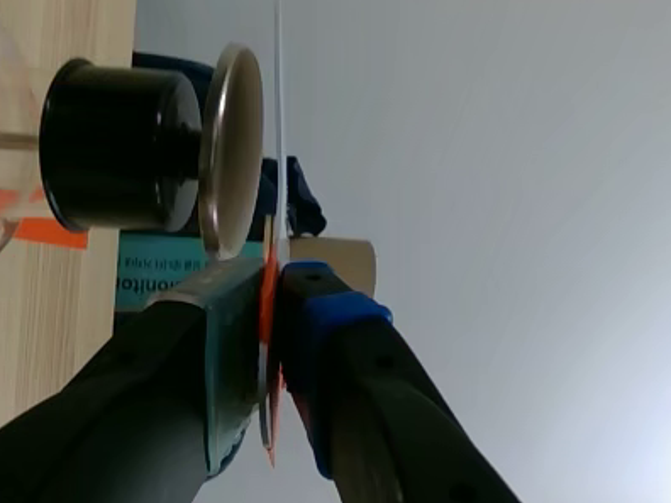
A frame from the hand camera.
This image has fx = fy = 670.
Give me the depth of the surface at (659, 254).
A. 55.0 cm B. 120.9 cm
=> B.
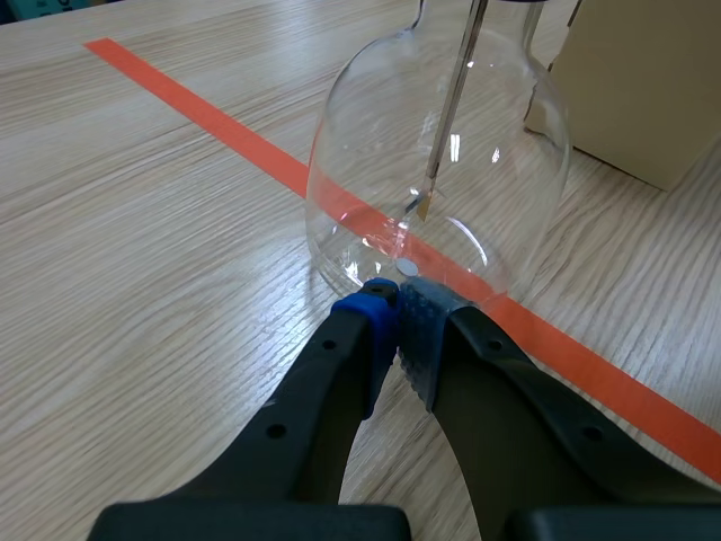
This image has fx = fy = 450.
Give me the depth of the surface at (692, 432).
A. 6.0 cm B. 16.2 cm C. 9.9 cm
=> B.
